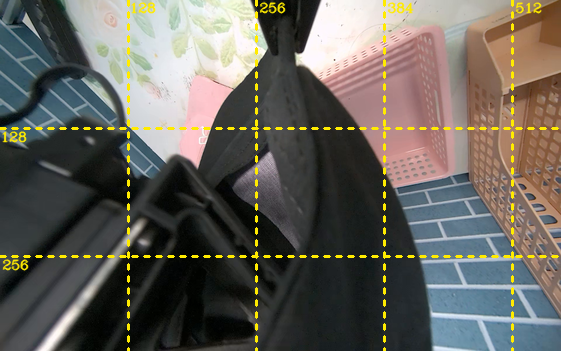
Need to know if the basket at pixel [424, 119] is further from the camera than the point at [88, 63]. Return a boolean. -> False
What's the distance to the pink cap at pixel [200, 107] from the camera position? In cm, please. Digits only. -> 45.7
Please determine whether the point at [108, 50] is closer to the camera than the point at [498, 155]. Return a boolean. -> False
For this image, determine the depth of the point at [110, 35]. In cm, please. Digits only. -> 41.7
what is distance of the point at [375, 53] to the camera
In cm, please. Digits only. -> 27.6
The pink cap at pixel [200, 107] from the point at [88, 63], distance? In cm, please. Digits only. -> 29.2
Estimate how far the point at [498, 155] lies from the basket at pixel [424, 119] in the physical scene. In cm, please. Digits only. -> 12.2
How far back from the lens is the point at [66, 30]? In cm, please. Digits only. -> 40.9
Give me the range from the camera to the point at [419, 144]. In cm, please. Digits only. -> 42.1
